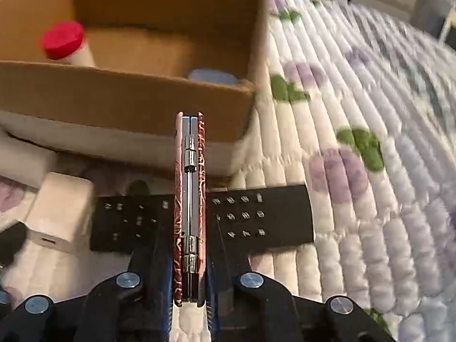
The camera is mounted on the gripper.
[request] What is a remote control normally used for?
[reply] It is used to operate a device such as a television from a distance.
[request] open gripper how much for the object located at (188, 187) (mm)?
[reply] 11 mm.
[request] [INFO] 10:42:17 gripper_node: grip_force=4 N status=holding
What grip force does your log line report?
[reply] 4 N
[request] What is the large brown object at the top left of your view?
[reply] An open cardboard box
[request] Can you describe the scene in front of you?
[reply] My gripper is holding a thin item with red patterned sides, seen edge-on, above a black remote control. Behind it is an open cardboard box with a red-capped container inside, and a small white block-like object sits to the left. Everything rests on a quilted white cover printed with purple flowers and green leaves.
